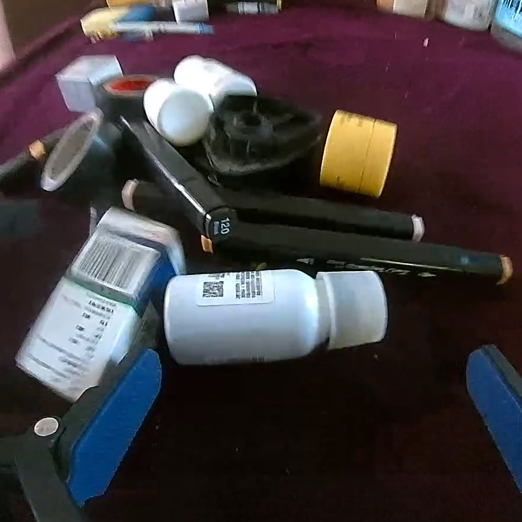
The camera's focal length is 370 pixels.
The physical width of the yellow tape roll at pixel (359, 147) comes out to 3.2cm.
Measured from the camera, the barcode at pixel (213, 289) is 12.4cm away.
Along the camera's viewing axis, the yellow tape roll at pixel (359, 147) is 16.8cm out.
